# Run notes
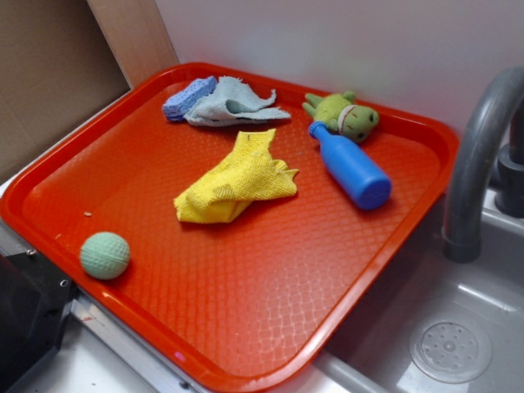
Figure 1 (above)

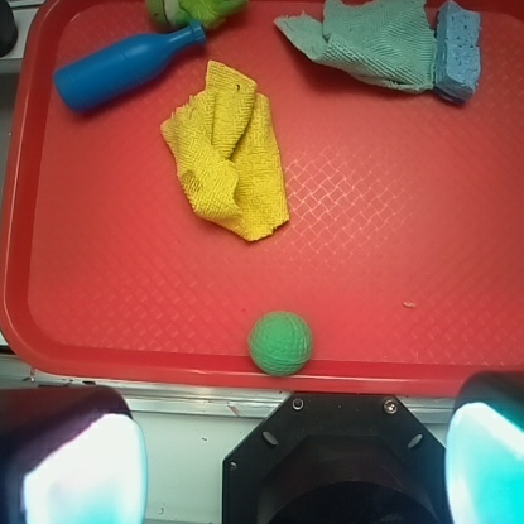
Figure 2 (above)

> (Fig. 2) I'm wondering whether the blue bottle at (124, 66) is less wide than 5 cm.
Yes
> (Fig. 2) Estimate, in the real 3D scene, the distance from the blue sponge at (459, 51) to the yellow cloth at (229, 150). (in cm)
17.4 cm
